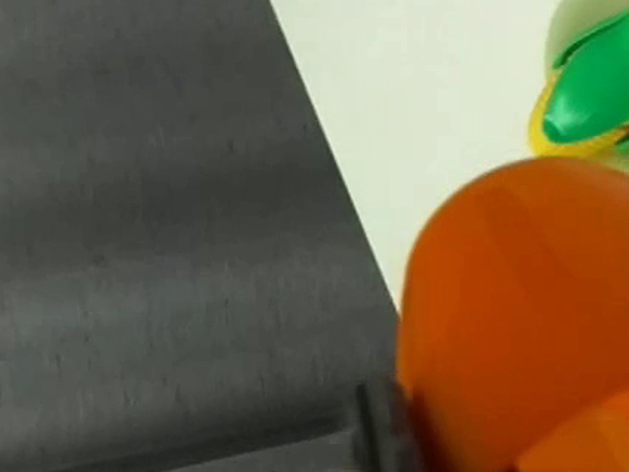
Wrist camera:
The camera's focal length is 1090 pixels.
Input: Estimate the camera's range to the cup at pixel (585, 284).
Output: 145 millimeters
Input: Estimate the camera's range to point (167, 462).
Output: 1074 millimeters
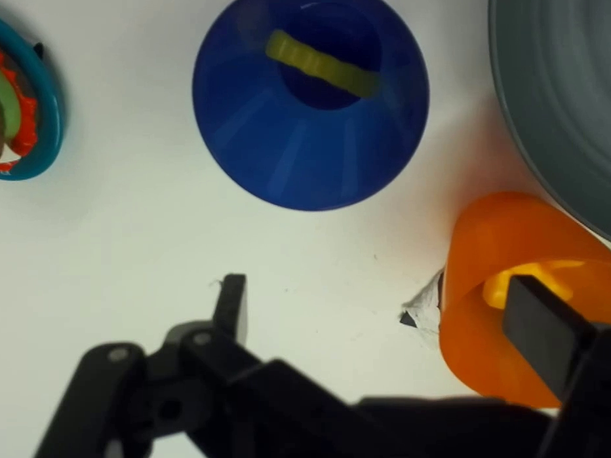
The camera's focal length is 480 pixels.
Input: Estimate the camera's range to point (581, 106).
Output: 208 millimeters
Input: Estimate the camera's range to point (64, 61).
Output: 242 millimeters
